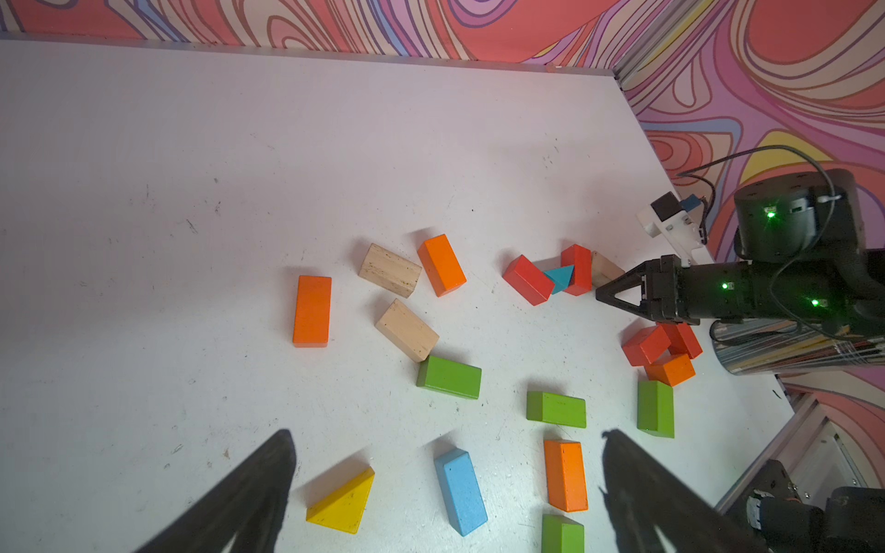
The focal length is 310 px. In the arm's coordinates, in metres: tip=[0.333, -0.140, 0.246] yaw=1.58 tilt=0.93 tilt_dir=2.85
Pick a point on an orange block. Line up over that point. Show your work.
Orange block: pixel (315, 286)
Going straight down, the gripper lands at: (354, 424)
Error right in the image ≈ -0.052 m
Error up in the image ≈ 0.112 m
Image right, in the arm's axes = (cos(yaw), sin(yaw)) = (cos(1.58), sin(1.58)) = (-0.009, 1.000)
Image up, in the arm's axes = (-sin(yaw), cos(yaw)) = (-1.000, -0.009)
Move = error right × image right + error up × image up = -0.052 × (-0.009, 1.000) + 0.112 × (-1.000, -0.009) = (-0.112, -0.053) m
Goal = tip + move = (0.333, -0.140) + (-0.112, -0.053) = (0.221, -0.193) m
Length of the move = √((-0.112)² + (-0.053)²) = 0.124 m
Lined up already (within 0.02 m)? 0.124 ≥ 0.02, so no
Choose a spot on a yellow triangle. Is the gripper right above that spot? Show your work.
Yellow triangle: pixel (336, 513)
Going straight down, the gripper lands at: (354, 424)
Error right in the image ≈ -0.010 m
Error up in the image ≈ -0.060 m
Image right, in the arm's axes = (cos(yaw), sin(yaw)) = (cos(1.58), sin(1.58)) = (-0.009, 1.000)
Image up, in the arm's axes = (-sin(yaw), cos(yaw)) = (-1.000, -0.009)
Move = error right × image right + error up × image up = -0.010 × (-0.009, 1.000) + (-0.060) × (-1.000, -0.009) = (0.060, -0.009) m
Goal = tip + move = (0.333, -0.140) + (0.060, -0.009) = (0.393, -0.149) m
Length of the move = √(0.060² + (-0.009)²) = 0.061 m
Lined up (within 0.02 m)? 0.061 ≥ 0.02, so no
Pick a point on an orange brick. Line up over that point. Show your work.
Orange brick: pixel (447, 277)
Going straight down, the gripper lands at: (354, 424)
Error right in the image ≈ 0.084 m
Error up in the image ≈ 0.141 m
Image right, in the arm's axes = (cos(yaw), sin(yaw)) = (cos(1.58), sin(1.58)) = (-0.009, 1.000)
Image up, in the arm's axes = (-sin(yaw), cos(yaw)) = (-1.000, -0.009)
Move = error right × image right + error up × image up = 0.084 × (-0.009, 1.000) + 0.141 × (-1.000, -0.009) = (-0.142, 0.083) m
Goal = tip + move = (0.333, -0.140) + (-0.142, 0.083) = (0.191, -0.057) m
Length of the move = √((-0.142)² + 0.083²) = 0.164 m
Lined up already (within 0.02 m)? 0.164 ≥ 0.02, so no
